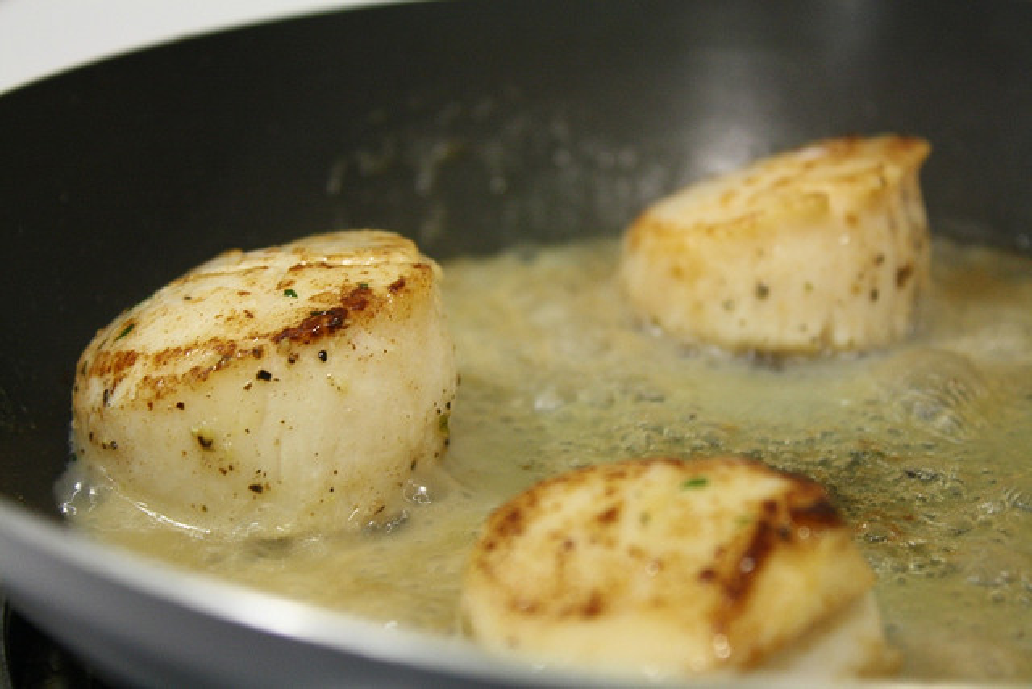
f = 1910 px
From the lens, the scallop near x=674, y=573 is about 189 mm away.
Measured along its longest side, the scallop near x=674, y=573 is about 40 mm.
